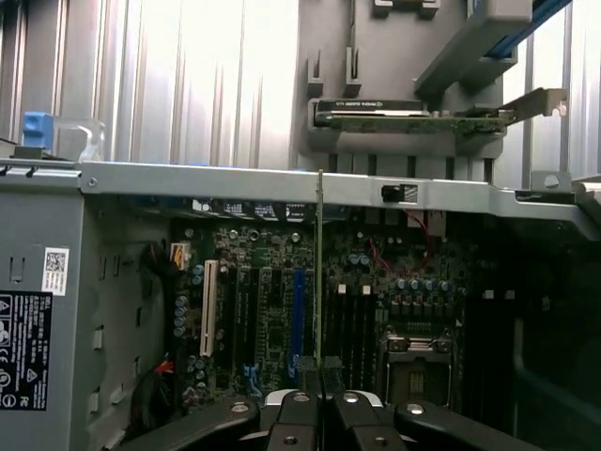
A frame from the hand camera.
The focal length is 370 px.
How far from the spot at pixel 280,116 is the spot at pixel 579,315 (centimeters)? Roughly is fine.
Around 31 centimeters, point to point.
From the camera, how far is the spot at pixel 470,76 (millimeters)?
357 millimeters, roughly.
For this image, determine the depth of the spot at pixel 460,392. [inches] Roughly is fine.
Close to 14 inches.
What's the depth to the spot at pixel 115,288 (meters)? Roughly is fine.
Roughly 0.25 meters.
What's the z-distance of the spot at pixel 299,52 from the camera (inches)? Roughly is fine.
I'd estimate 15 inches.
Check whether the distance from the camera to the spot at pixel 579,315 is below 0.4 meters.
yes
